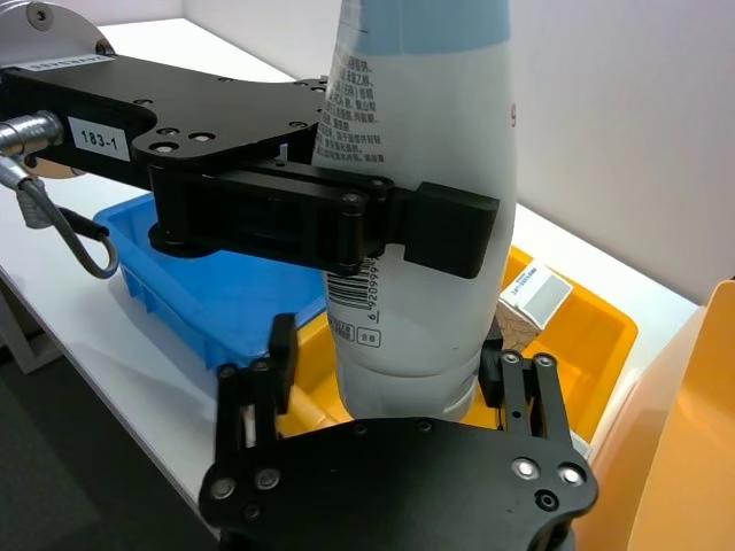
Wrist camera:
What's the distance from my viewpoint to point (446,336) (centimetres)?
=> Looks like 11.9 centimetres.
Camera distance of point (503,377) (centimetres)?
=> Depth: 14.7 centimetres.
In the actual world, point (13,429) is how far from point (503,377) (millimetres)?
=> Straight line: 1118 millimetres.
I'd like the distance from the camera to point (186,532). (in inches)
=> 33.6 inches or so.
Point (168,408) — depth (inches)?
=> 12.1 inches from the camera.
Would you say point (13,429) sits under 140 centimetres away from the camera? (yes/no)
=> yes
